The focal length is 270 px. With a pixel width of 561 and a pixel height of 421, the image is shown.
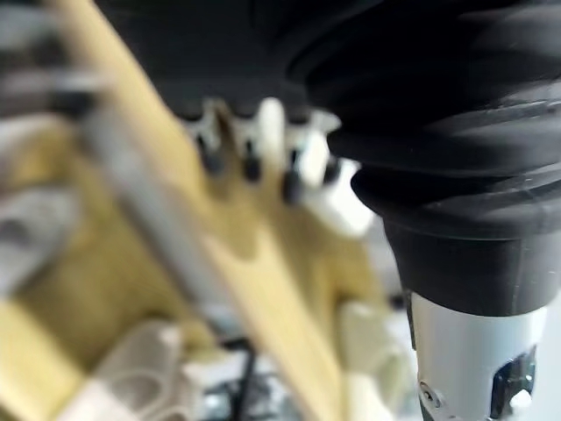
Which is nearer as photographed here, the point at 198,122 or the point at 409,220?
the point at 409,220

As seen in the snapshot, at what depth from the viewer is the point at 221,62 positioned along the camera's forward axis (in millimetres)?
77

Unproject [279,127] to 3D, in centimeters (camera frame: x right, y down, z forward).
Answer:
(-0.5, -6.6, 18.2)

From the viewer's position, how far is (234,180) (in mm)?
221

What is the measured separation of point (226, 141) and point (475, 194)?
16.4cm

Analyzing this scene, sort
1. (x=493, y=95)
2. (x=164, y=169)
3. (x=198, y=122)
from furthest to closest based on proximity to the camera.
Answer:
(x=164, y=169) > (x=198, y=122) > (x=493, y=95)

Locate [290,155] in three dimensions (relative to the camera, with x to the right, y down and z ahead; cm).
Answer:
(0.3, -4.8, 18.6)

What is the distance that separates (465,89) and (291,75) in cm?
4.2

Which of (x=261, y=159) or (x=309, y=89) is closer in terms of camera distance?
(x=309, y=89)

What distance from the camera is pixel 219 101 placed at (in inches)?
3.73

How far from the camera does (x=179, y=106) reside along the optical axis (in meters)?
0.103

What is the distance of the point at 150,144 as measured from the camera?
0.588ft

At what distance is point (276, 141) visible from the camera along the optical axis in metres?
0.201

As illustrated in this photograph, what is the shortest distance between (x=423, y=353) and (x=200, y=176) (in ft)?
0.562

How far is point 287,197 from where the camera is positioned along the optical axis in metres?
0.210

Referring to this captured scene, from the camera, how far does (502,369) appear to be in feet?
0.304

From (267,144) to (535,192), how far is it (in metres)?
0.163

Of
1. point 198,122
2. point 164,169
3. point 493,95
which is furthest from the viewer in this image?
point 164,169

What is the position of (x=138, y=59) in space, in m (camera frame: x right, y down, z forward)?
(-0.044, -0.049, 0.081)

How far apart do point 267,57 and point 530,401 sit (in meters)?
0.146

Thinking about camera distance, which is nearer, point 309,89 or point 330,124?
point 309,89

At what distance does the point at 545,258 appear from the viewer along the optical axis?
75 mm
